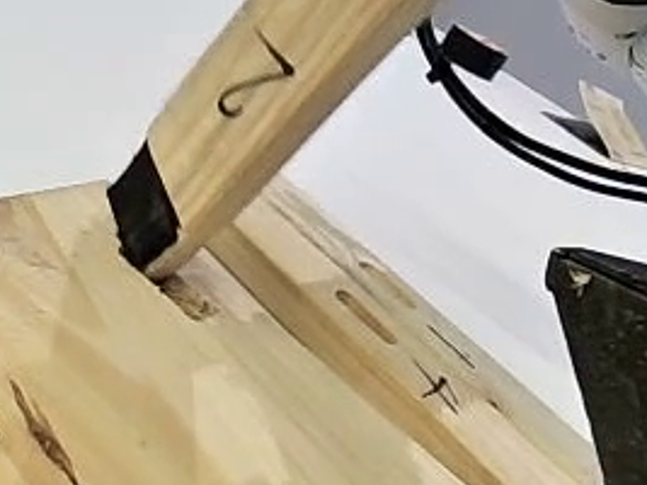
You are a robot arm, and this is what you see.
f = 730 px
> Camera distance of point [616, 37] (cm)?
The camera sees point [616, 37] at a depth of 28.8 centimetres.
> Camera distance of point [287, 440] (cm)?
The camera sees point [287, 440] at a depth of 19.8 centimetres.
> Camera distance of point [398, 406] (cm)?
The camera sees point [398, 406] at a depth of 26.2 centimetres.
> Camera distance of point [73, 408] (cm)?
The camera sees point [73, 408] at a depth of 16.5 centimetres.
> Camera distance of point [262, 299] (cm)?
The camera sees point [262, 299] at a depth of 26.4 centimetres.
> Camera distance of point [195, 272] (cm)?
The camera sees point [195, 272] at a depth of 24.2 centimetres.
